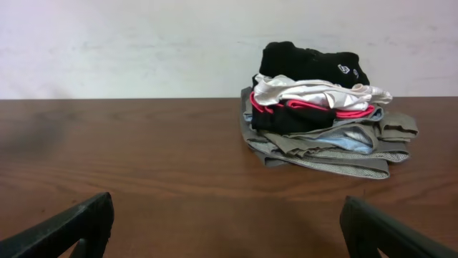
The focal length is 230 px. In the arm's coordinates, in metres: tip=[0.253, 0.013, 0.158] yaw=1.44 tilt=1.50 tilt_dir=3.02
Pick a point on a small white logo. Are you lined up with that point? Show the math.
Small white logo: pixel (346, 70)
Where the gripper would land if it went straight down: below the image
Error right in the image ≈ 0.213 m
Error up in the image ≈ 0.363 m
Image right, in the arm's axes = (cos(yaw), sin(yaw)) = (cos(1.44), sin(1.44)) = (0.130, 0.991)
Image up, in the arm's axes = (-sin(yaw), cos(yaw)) = (-0.991, 0.130)
Move = error right * image right + error up * image up = 0.213 * (0.130, 0.991) + 0.363 * (-0.991, 0.130) = (-0.332, 0.258) m
Target = tip + move = (0.253, 0.013) + (-0.332, 0.258) = (-0.079, 0.271) m
Distance to move = sqrt((-0.332)^2 + 0.258^2) = 0.420 m
Lined up (within 0.02 m)? 0.420 >= 0.02, so no
